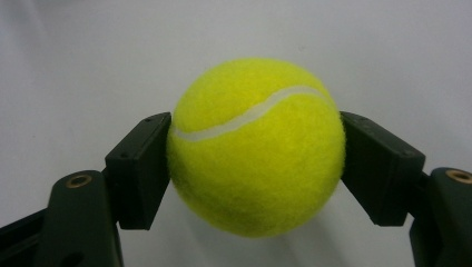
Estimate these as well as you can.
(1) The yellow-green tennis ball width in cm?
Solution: 6 centimetres
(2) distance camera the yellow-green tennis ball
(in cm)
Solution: 7 centimetres
